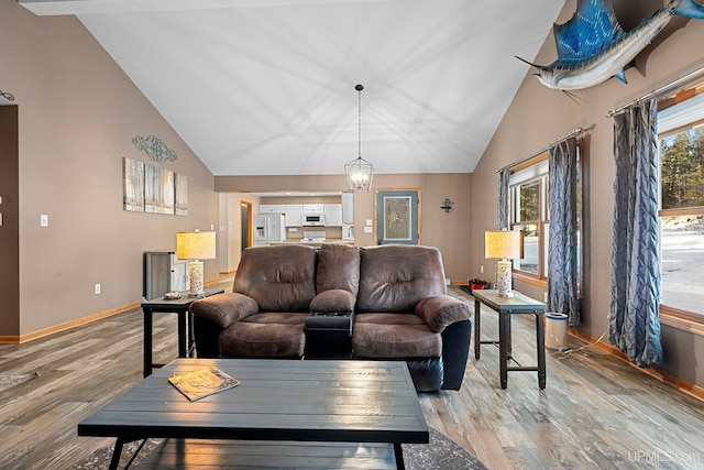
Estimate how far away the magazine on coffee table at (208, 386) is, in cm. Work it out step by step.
Edges: (174, 387), (237, 380)
Physical span ≈ 27.0 cm
Span in pixels = √((237 - 174)² + (387 - 380)²) = 63 px
Focal length ≈ 360 px
Depth = focal length · physical span / span in pixels = 360 · 27.0 / 63 = 154.3 cm
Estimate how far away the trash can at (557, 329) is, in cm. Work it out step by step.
Edges: (556, 312), (556, 350)
Physical span ≈ 33.7 cm
Span in pixels = 350 - 312 = 38 px
Depth = focal length · physical span / span in pixels = 360 · 33.7 / 38 = 319.3 cm
